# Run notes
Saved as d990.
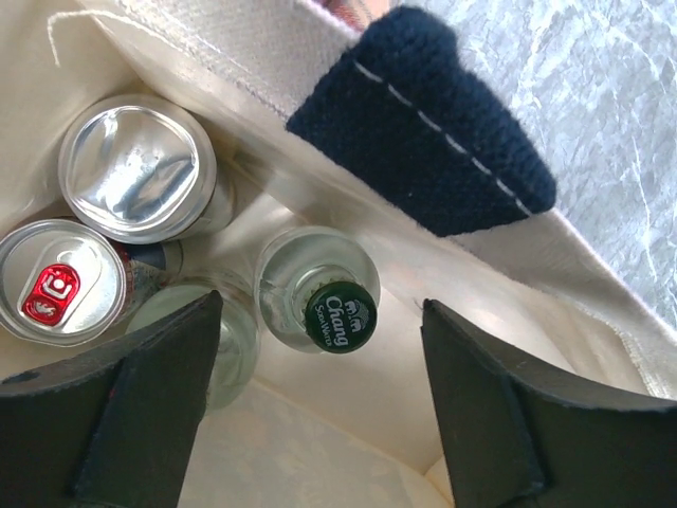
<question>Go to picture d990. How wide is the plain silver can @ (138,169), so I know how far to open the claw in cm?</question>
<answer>5.5 centimeters</answer>
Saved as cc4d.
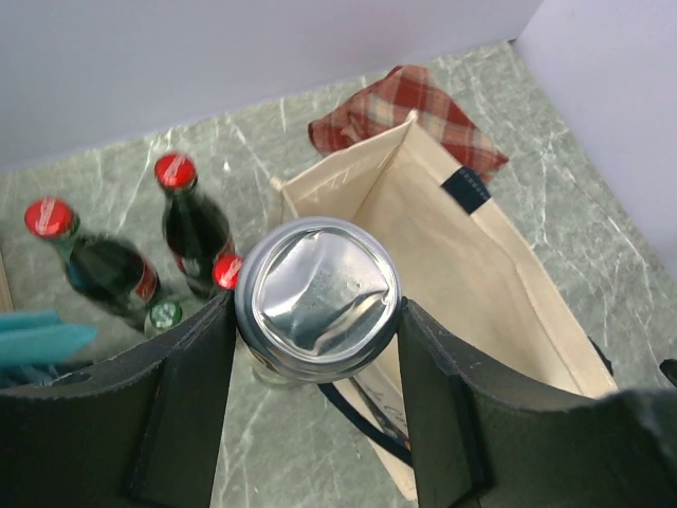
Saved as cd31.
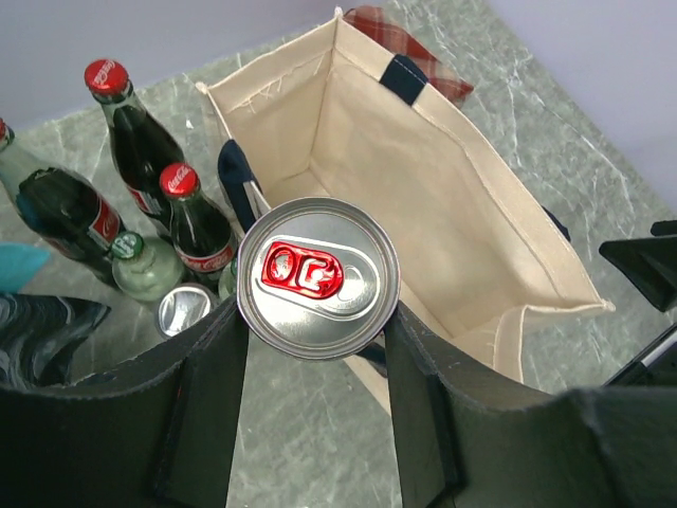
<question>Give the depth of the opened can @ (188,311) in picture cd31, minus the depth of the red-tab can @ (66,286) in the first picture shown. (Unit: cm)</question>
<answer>20.1 centimeters</answer>
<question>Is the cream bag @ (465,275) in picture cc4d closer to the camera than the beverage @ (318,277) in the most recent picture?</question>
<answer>nope</answer>
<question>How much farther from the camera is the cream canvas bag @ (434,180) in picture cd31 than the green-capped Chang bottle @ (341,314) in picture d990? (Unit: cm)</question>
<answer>26.3 centimeters</answer>
